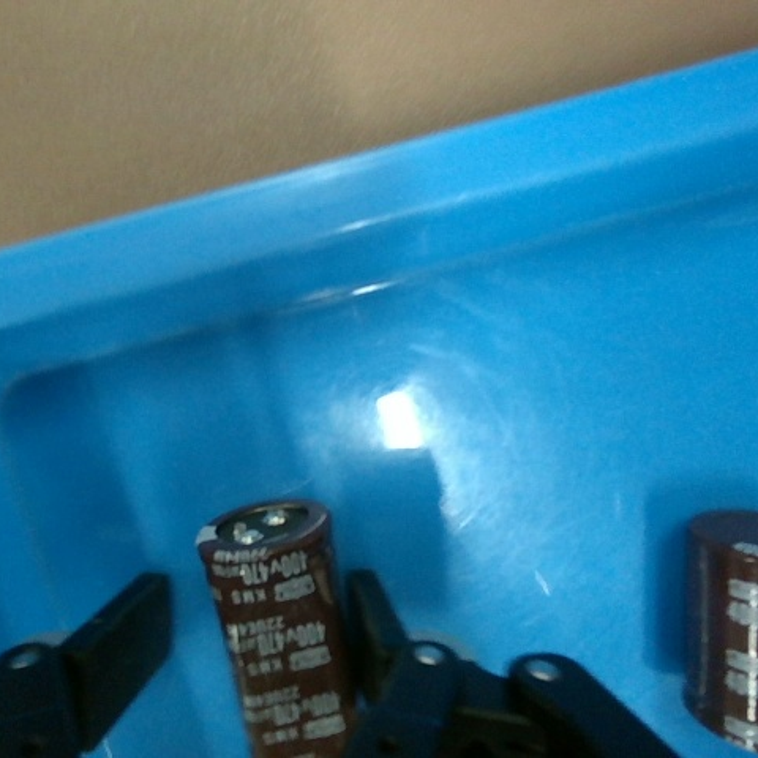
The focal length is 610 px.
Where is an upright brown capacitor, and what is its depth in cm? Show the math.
Location: (280, 632)
Edge pixels: (225, 640), (344, 624)
Size in pixels = √((344 − 225)² + (640 − 624)²) = 120 px
Physical size ≈ 2.5 cm
Depth = focal length × physical size ÷ size in pixels = 610 × 2.5 ÷ 120 = 12.7 cm
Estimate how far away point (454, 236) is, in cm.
13.0
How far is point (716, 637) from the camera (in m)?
0.136
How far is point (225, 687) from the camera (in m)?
0.155
